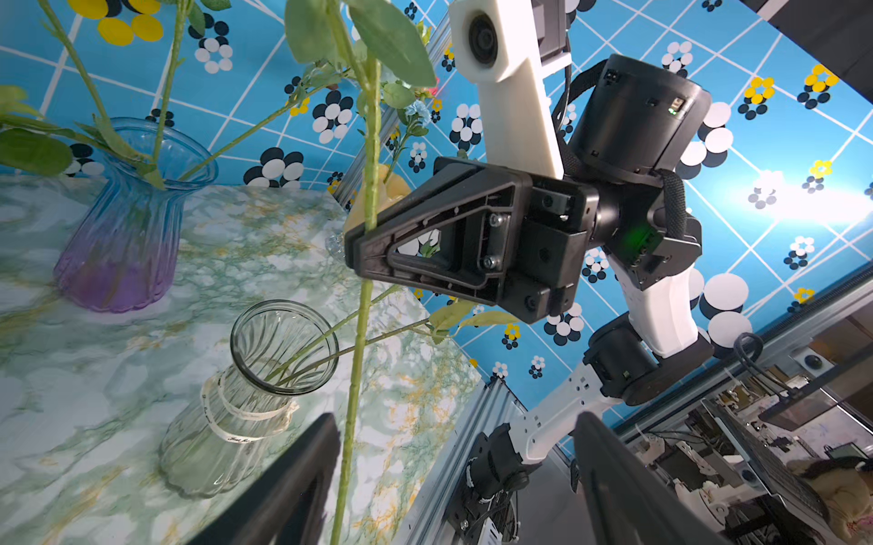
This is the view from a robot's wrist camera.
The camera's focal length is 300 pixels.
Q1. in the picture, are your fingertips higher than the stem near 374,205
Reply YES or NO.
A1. NO

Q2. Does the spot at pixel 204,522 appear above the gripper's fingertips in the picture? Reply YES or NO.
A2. NO

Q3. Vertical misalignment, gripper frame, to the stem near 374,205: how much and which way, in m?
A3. 0.049 m up

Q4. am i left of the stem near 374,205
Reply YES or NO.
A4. NO

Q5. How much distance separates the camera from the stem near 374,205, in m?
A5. approx. 0.125 m

